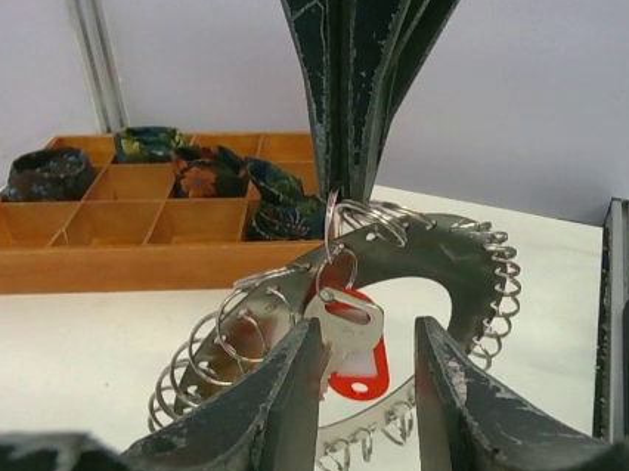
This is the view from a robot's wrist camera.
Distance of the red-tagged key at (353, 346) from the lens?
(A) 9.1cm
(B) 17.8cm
B

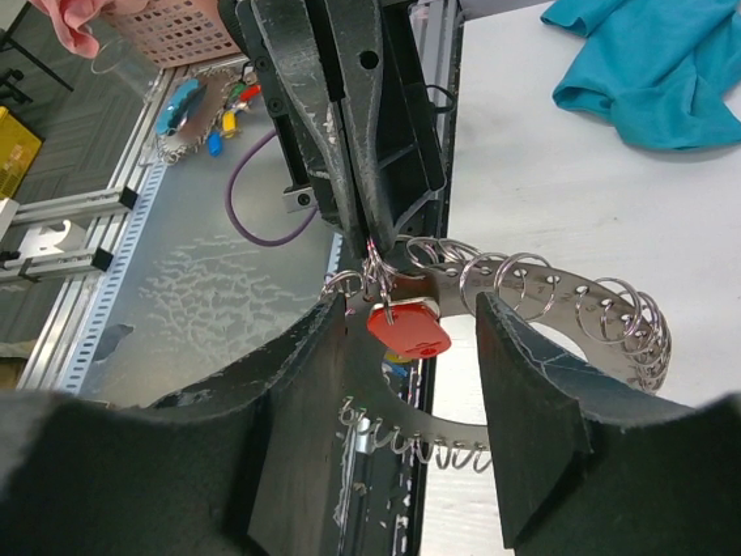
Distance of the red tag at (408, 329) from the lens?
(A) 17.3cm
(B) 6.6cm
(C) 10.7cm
A

